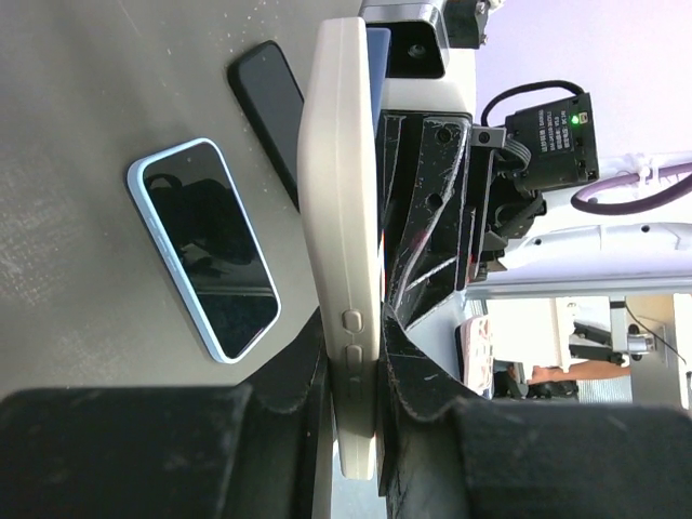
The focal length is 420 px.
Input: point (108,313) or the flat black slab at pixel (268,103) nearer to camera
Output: point (108,313)
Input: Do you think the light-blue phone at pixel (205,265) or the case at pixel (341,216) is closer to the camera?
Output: case
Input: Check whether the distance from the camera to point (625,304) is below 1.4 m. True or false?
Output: true
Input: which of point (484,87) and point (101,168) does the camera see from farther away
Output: point (484,87)
